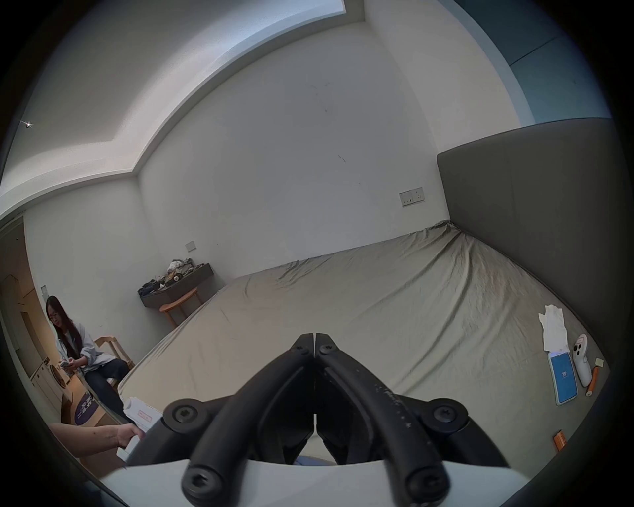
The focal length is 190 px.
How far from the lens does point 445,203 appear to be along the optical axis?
1113mm

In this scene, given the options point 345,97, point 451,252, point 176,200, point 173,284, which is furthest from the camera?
point 176,200

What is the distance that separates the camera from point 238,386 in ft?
1.574

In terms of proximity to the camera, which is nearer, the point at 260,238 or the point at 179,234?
the point at 260,238

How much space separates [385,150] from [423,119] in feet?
1.248

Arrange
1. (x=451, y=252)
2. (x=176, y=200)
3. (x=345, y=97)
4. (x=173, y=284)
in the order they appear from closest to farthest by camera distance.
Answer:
1. (x=451, y=252)
2. (x=345, y=97)
3. (x=173, y=284)
4. (x=176, y=200)

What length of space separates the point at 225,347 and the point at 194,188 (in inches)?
62.20

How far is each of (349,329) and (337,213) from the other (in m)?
0.925

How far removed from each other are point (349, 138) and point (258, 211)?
0.908 metres

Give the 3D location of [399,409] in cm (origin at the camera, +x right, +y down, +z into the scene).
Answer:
(2.9, 5.4, 4.6)

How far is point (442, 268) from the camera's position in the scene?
70.3cm

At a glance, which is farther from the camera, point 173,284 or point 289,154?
point 173,284

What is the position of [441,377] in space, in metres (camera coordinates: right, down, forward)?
(0.286, 0.284, 0.306)

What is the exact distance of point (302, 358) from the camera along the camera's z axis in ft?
0.260

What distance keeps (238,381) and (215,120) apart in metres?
1.920

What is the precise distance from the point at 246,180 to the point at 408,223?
131.2cm

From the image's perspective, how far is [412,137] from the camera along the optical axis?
101.6 cm

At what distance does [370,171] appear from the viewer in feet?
3.876

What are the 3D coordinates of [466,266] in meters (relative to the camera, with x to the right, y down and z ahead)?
(0.629, 0.054, 0.624)

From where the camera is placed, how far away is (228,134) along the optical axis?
4.220 ft

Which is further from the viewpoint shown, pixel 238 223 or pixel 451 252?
pixel 238 223

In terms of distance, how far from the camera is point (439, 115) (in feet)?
2.487

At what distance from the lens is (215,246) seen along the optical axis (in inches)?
67.64
